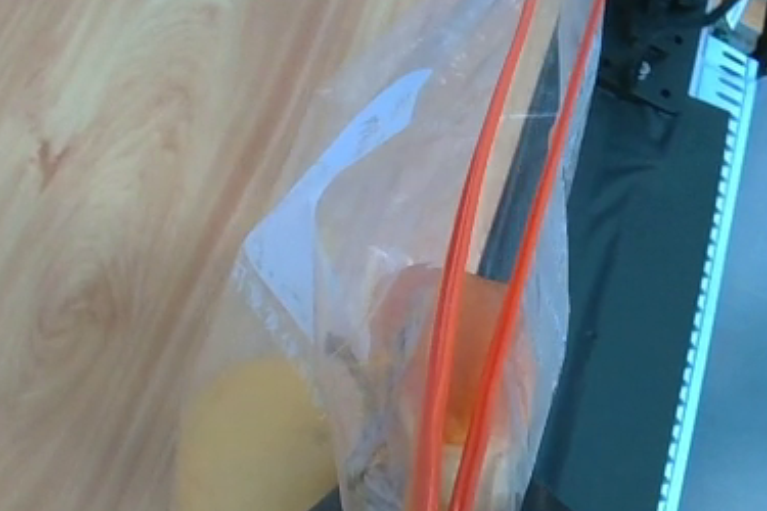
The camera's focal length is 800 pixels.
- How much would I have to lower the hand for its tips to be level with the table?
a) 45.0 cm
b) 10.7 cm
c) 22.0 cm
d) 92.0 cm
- c) 22.0 cm
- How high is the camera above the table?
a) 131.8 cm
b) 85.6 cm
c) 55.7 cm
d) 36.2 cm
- d) 36.2 cm
